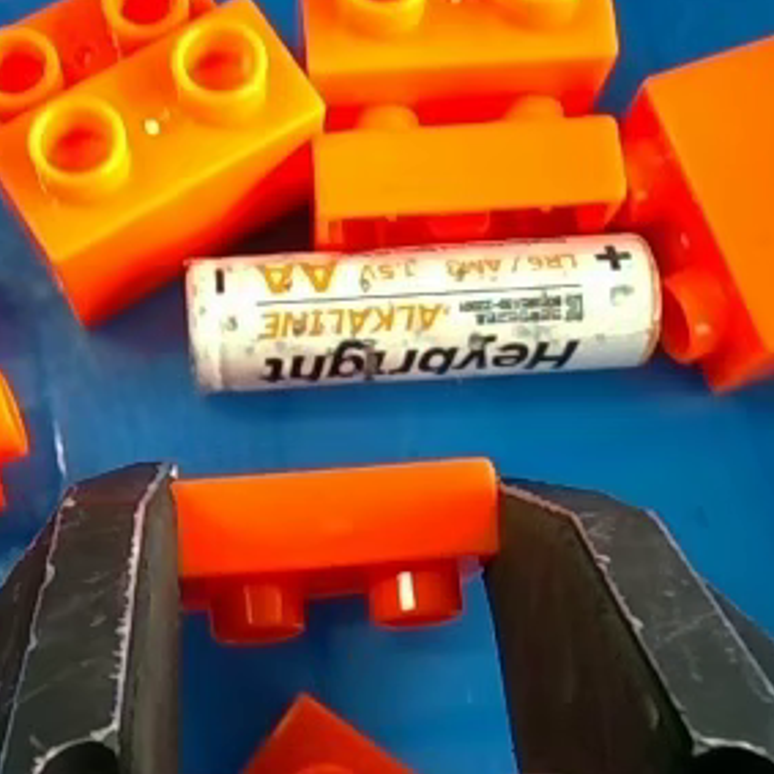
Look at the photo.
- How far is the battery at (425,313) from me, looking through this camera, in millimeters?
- Somewhere near 103 millimeters.
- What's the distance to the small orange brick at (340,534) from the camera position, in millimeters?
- Roughly 100 millimeters from the viewpoint.
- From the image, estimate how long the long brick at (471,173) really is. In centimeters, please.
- Looks like 3.0 centimeters.
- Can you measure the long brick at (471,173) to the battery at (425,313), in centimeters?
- Best guess: 1.5 centimeters.
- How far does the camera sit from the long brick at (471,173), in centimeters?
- About 10.4 centimeters.
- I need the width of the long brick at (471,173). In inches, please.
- roughly 0.4 inches
